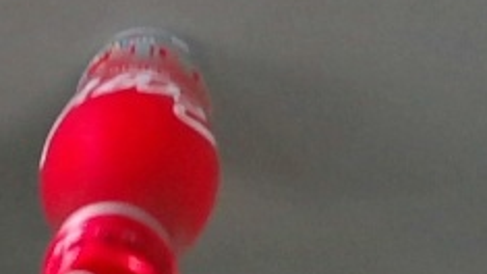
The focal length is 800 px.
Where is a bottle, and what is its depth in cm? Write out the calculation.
Location: (129, 165)
Endpoints: (41, 196), (213, 199)
Size in the image = √((213 − 41)² + (199 − 196)²) = 172 px
Actual size ≈ 4.6 cm
Distance from the camera = focal length × actual size / size in the image = 800 × 4.6 / 172 = 21.4 cm
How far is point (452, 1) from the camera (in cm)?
31.9
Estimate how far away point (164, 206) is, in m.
0.193
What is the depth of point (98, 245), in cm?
16.4
